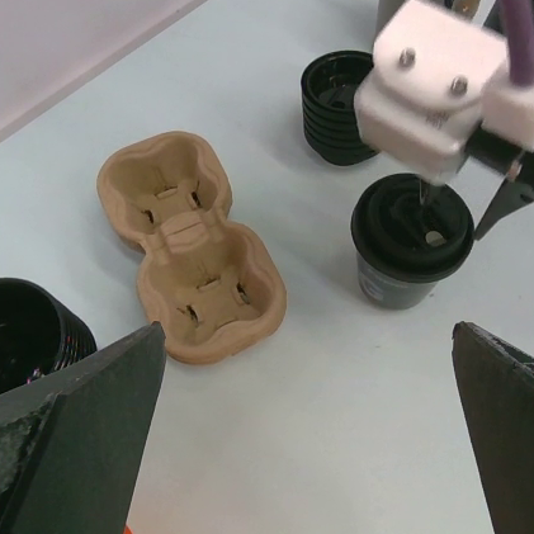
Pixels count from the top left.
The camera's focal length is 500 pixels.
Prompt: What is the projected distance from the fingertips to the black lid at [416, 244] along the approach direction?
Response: 0.155 meters along the approach axis.

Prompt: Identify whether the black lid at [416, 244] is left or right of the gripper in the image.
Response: right

